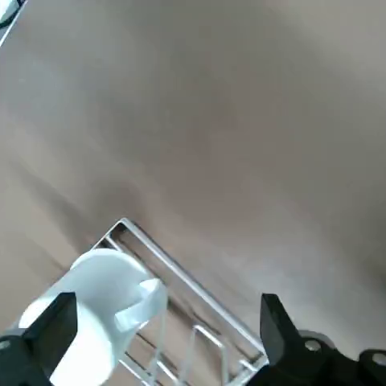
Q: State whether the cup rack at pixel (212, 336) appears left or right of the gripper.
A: Right.
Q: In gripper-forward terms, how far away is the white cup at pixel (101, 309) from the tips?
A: Around 3.0 centimeters.
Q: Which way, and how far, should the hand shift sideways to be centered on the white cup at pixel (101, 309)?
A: 4.4 centimeters to the left.
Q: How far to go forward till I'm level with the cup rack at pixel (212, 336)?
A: Around 18.5 centimeters.
